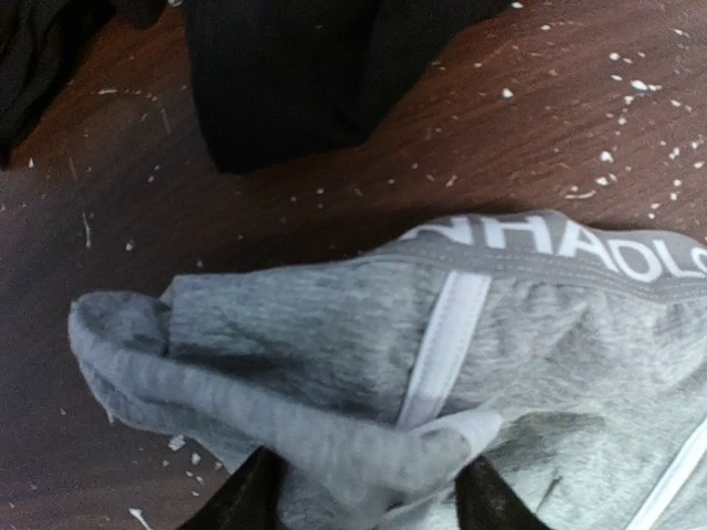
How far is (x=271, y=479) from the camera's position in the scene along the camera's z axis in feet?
0.283

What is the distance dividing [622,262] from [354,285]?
82mm

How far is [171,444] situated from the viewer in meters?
0.127

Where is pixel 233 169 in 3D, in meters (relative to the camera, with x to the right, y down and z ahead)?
(-0.040, -0.033, 0.107)

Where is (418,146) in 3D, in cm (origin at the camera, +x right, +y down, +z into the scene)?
(1.8, -4.2, 11.5)

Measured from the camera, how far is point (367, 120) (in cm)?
9.6

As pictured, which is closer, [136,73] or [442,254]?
[442,254]

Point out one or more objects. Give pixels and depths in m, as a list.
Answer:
- grey underwear (333, 377): 0.092 m

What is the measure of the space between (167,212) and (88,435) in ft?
0.377

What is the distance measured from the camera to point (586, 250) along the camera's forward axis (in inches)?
3.74

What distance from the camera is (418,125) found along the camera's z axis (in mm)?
115

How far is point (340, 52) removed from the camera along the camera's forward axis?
0.317 ft

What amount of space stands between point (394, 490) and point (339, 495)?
0.043ft

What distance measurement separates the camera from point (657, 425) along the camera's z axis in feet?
0.308

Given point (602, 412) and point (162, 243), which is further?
point (162, 243)

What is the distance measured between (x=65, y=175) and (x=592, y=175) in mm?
218

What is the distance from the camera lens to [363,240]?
0.385ft
